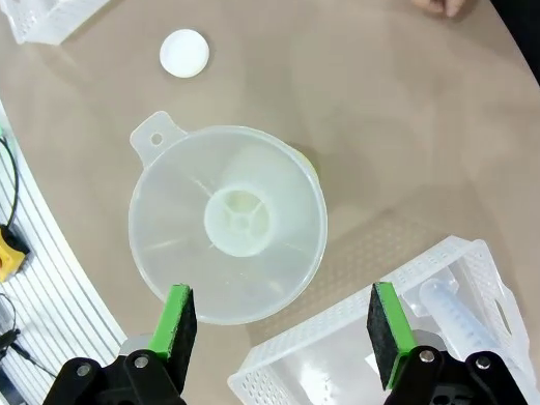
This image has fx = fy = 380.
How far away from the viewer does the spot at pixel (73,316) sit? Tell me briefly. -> Estimated at 61.7 centimetres.
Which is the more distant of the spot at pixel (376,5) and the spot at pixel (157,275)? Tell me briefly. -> The spot at pixel (376,5), it's more distant.
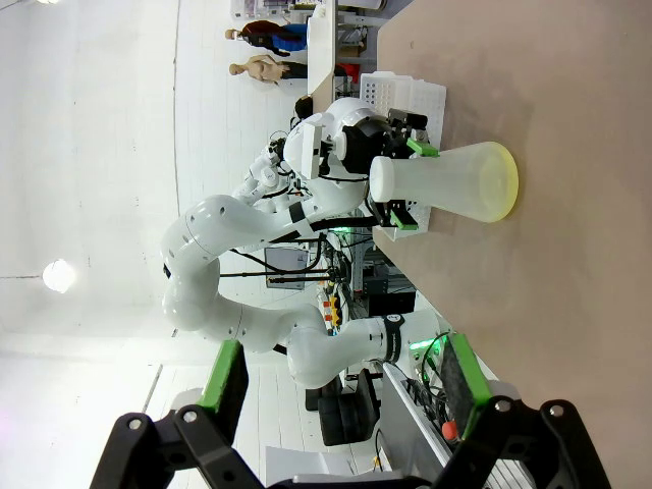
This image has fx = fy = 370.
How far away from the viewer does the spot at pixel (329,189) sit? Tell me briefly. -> Estimated at 61.5 centimetres.
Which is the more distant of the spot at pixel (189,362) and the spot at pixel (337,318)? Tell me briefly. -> The spot at pixel (189,362), it's more distant.
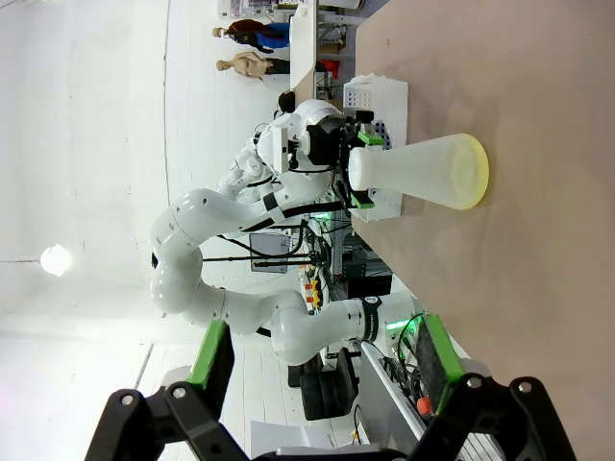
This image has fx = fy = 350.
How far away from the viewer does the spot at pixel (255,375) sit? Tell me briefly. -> Estimated at 335.0 centimetres.
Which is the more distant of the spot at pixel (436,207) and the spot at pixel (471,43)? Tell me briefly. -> The spot at pixel (436,207), it's more distant.
